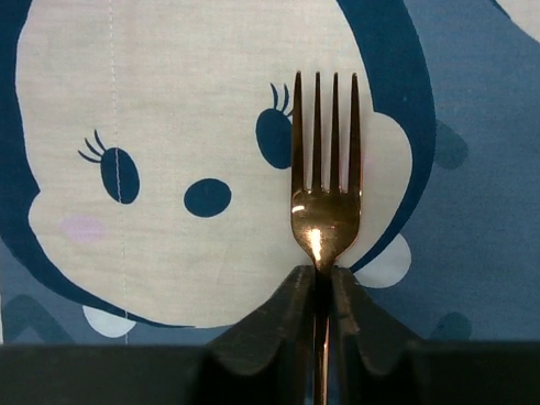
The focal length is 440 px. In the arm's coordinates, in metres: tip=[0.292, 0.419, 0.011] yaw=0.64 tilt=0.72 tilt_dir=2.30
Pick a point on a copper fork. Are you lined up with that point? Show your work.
Copper fork: pixel (326, 211)
Where the gripper would land if it went straight down: (320, 275)
Offset right in the image ≈ 0.002 m
Offset up in the image ≈ 0.022 m
Image right, in the arm's axes = (cos(yaw), sin(yaw)) = (cos(0.64), sin(0.64)) = (0.802, 0.597)
Image up, in the arm's axes = (-sin(yaw), cos(yaw)) = (-0.597, 0.802)
Move = offset right · image right + offset up · image up = 0.002 · (0.802, 0.597) + 0.022 · (-0.597, 0.802) = (-0.012, 0.019) m
Goal = tip + move = (0.292, 0.419) + (-0.012, 0.019) = (0.280, 0.438) m
Distance to move = √((-0.012)² + 0.019²) = 0.022 m
Lined up (within 0.02 m)? 0.022 ≥ 0.02, so no
